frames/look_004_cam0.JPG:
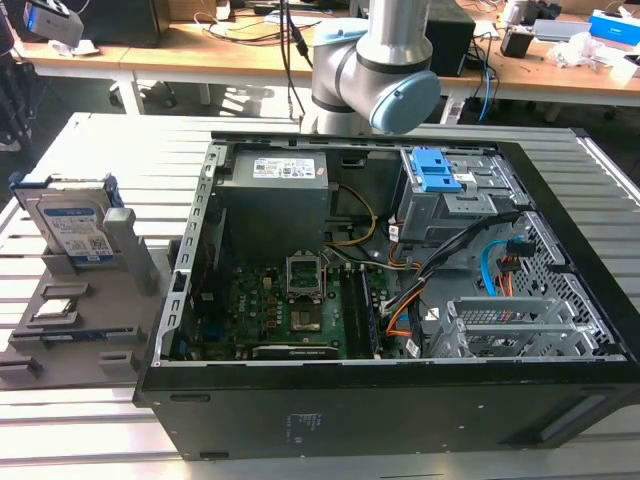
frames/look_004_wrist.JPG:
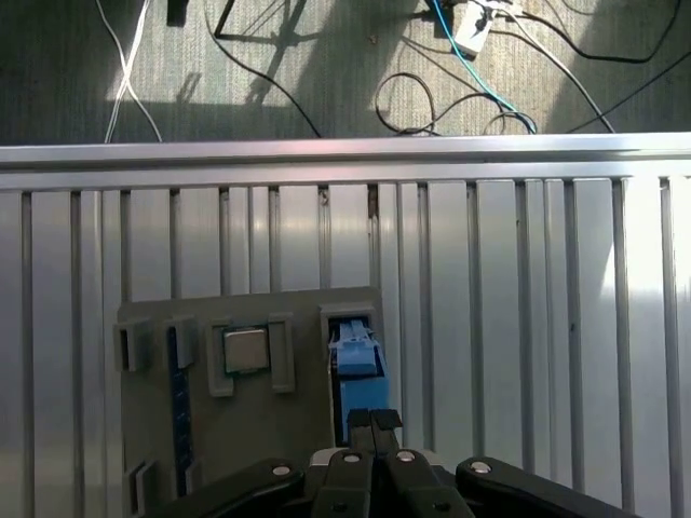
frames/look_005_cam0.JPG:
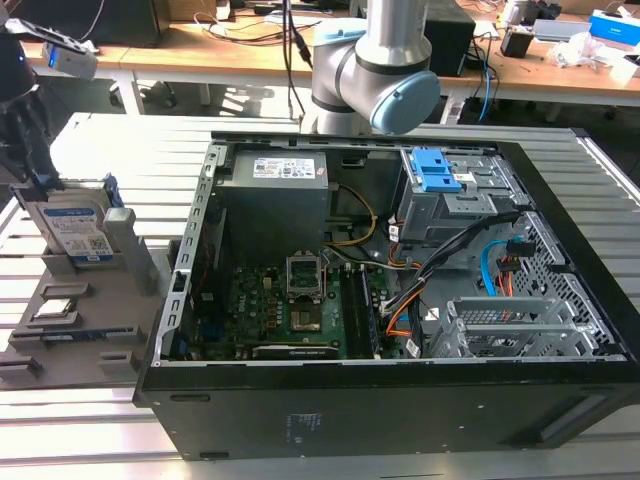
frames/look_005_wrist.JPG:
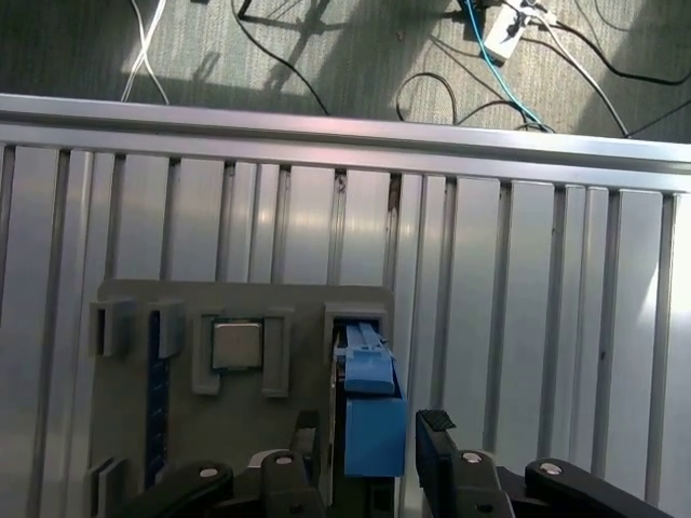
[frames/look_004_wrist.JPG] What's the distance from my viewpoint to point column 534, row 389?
Roughly 34.4 centimetres.
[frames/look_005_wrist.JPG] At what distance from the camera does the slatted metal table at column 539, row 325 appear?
The camera is 30.8 centimetres from the slatted metal table at column 539, row 325.
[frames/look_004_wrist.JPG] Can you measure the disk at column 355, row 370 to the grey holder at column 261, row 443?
~18.7 centimetres
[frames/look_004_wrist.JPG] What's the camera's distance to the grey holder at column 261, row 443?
That's 32.9 centimetres.
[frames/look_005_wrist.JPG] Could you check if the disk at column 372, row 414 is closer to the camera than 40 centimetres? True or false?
True
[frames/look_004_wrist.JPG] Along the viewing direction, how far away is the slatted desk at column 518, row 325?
I'd estimate 34.5 centimetres.
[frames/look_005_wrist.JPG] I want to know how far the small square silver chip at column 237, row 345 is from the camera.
Estimated at 28.6 centimetres.
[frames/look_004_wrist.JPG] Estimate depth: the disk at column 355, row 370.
Maybe 18.3 centimetres.
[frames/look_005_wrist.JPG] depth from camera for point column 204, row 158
The camera is 31.1 centimetres from point column 204, row 158.
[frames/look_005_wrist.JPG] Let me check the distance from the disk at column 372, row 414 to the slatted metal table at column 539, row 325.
Estimated: 21.0 centimetres.
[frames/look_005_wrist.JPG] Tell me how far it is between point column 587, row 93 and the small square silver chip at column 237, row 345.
128.1 centimetres
